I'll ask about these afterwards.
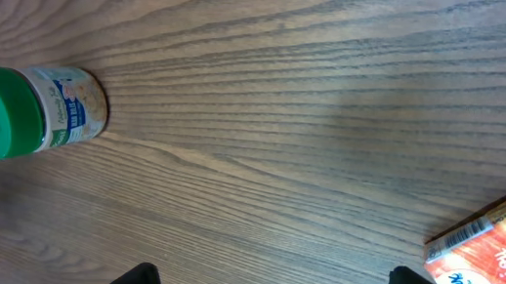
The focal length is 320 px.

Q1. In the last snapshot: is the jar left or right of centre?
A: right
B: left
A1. B

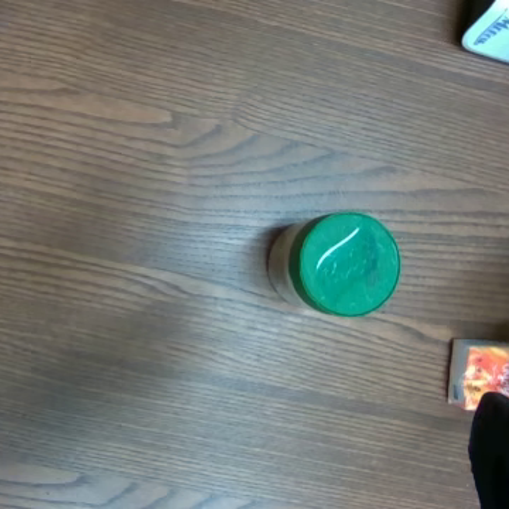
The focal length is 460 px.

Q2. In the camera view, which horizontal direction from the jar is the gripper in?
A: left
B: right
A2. A

